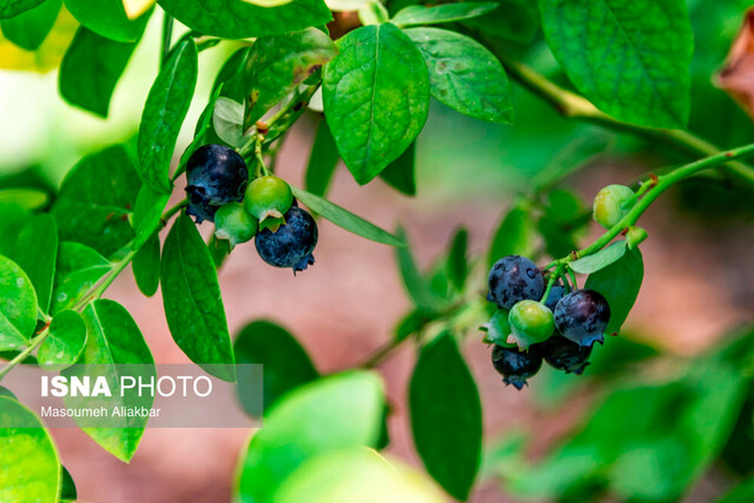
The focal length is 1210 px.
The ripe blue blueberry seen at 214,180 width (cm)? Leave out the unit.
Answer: 1.4
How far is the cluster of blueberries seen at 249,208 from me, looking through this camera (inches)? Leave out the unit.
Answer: 11.2
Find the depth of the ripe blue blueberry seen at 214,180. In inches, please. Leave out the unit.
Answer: 11.0
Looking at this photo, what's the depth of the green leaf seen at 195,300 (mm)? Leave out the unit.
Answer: 292
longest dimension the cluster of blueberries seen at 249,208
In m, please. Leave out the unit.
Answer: 0.038
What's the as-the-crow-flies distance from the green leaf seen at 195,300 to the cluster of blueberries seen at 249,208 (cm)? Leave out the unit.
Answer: 2.7
